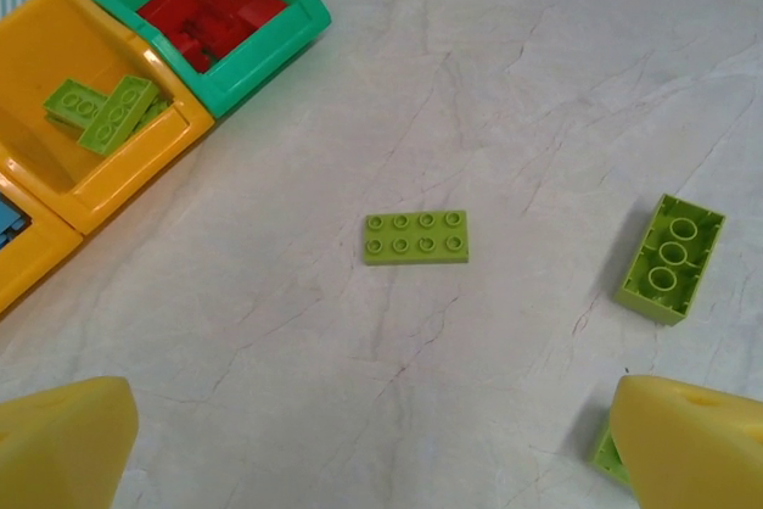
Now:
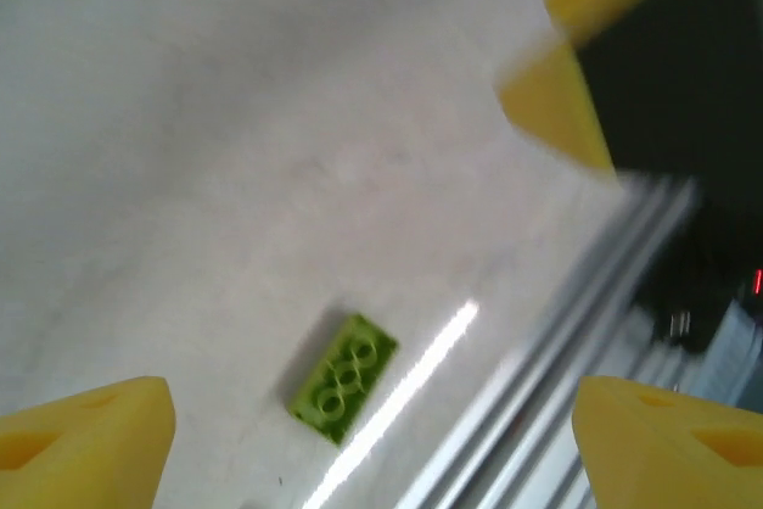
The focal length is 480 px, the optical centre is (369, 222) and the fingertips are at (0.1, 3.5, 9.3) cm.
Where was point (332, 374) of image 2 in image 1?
[656, 254]
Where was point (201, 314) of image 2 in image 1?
[512, 231]
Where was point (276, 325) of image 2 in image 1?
[584, 232]
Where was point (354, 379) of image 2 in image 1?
[682, 257]
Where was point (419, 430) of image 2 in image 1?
out of view
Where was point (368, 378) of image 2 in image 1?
[699, 255]
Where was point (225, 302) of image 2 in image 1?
[530, 219]
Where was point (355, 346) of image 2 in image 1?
[673, 227]
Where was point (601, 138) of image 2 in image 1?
out of view
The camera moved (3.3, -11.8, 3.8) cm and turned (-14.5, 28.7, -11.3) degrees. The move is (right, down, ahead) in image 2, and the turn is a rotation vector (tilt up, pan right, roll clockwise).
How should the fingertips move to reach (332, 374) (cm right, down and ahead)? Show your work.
Match in image 1: (656, 254)
Lens distortion: small
With the camera's turn undone = (656, 254) rotated by (14.5, -28.7, 11.3) degrees = (390, 160)
Parallax in y = 160 − 374 = -214 px
Pixels from centre = 160 − 222 = -62 px
Depth = (focal length × move down − pixels from centre × move ahead) ÷ parallax = (480 × (-11.8) − (-62) × 3.8) ÷ (-214) = (-5664 − (-235.6)) ÷ (-214) = -5428.4 ÷ (-214) = 25.4 cm
Right of the camera = (x − centre x) × depth ÷ focal length = (332 − 369) × 25.4 ÷ 480 = -2.0 cm
Down from the camera = (y − centre y) × depth ÷ focal length = (374 − 222) × 25.4 ÷ 480 = 8.0 cm
Offset = (right, down, depth) − fingertips = (-2.0, 8.0, 25.4) − (0.1, 3.5, 9.3) = (-2.1, 4.5, 16.1) cm
Between the fingers? no
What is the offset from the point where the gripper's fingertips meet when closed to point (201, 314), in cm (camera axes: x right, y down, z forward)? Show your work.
Match in image 1: (512, 231)
Lens distortion: small
With the camera's turn undone = (512, 231) rotated by (14.5, -28.7, 11.3) degrees = (275, 111)
Parallax in y = 111 − 314 = -203 px
Pixels from centre = 111 − 222 = -111 px
Depth = (focal length × move down − pixels from centre × move ahead) ÷ parallax = (480 × (-11.8) − (-111) × 3.8) ÷ (-203) = (-5664 − (-421.8)) ÷ (-203) = -5242.2 ÷ (-203) = 25.8 cm
Right of the camera = (x − centre x) × depth ÷ focal length = (201 − 369) × 25.8 ÷ 480 = -9.0 cm
Down from the camera = (y − centre y) × depth ÷ focal length = (314 − 222) × 25.8 ÷ 480 = 4.9 cm
Offset = (right, down, depth) − fingertips = (-9.0, 4.9, 25.8) − (0.1, 3.5, 9.3) = (-9.1, 1.4, 16.5) cm
Between the fingers? no
